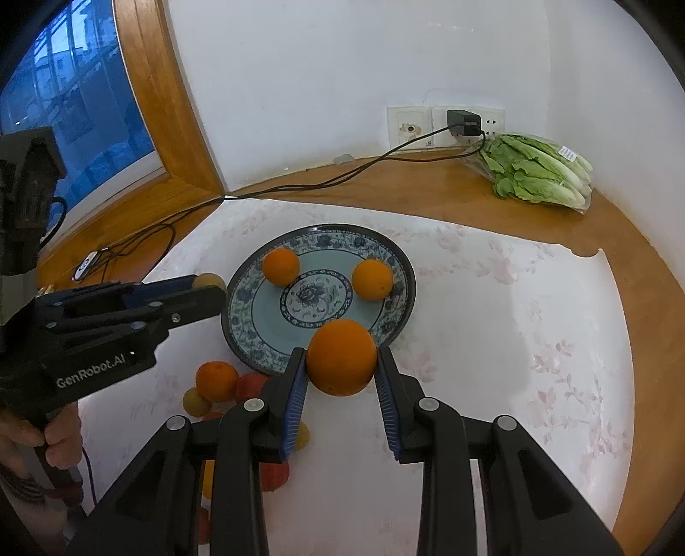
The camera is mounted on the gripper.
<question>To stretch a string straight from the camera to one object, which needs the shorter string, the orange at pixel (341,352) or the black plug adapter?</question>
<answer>the orange</answer>
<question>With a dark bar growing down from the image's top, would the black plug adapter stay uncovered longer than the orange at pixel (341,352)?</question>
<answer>no</answer>
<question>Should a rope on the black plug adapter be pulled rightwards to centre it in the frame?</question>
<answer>no</answer>
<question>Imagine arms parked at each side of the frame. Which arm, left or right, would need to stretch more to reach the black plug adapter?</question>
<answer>left</answer>
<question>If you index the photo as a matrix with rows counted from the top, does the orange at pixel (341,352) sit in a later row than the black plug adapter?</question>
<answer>yes</answer>
